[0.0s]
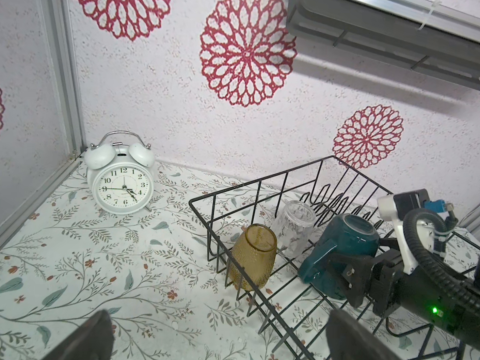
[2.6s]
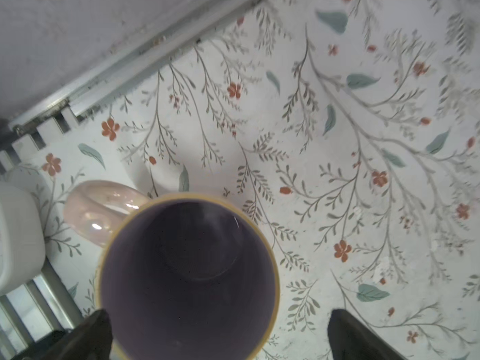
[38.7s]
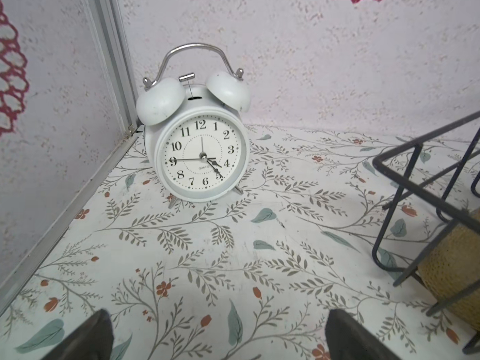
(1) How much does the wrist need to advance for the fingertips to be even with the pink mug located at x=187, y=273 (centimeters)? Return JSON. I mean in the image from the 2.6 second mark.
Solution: {"result_cm": 10.0}
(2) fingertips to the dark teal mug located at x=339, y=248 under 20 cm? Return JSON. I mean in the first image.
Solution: {"result": false}
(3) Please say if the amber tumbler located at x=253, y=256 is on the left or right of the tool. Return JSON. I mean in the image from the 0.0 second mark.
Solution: {"result": "right"}
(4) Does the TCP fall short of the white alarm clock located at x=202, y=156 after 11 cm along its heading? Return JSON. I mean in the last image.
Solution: {"result": true}
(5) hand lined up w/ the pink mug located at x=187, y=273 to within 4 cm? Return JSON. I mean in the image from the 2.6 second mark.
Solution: {"result": false}
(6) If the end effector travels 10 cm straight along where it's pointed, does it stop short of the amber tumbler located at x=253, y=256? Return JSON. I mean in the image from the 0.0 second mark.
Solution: {"result": true}
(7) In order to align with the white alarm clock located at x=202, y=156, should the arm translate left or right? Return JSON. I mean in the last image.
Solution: {"result": "left"}
